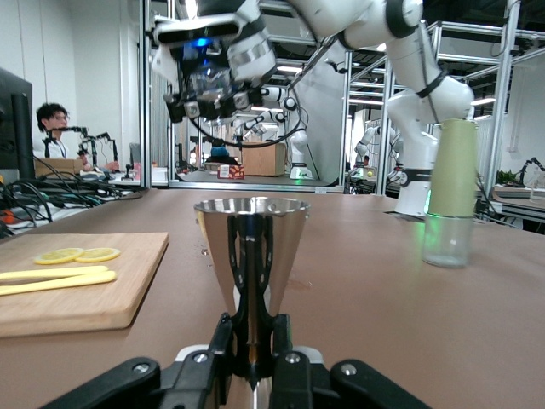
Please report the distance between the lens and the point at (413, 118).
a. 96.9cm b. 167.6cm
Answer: a.
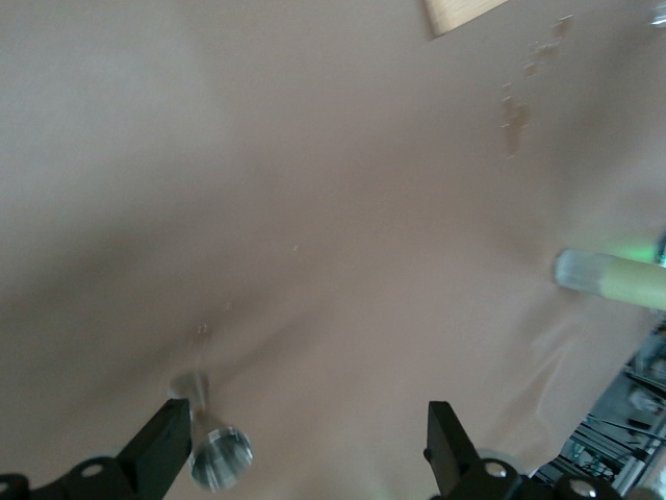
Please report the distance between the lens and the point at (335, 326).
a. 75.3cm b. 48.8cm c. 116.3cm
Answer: b.
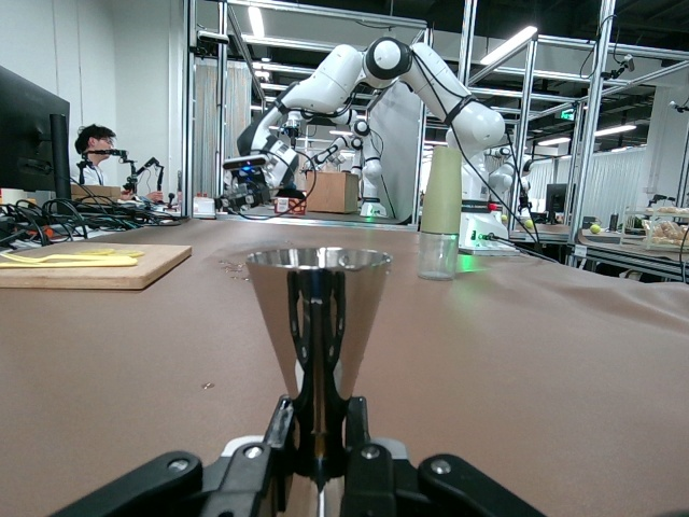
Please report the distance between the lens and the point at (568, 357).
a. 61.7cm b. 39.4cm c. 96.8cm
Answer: b.
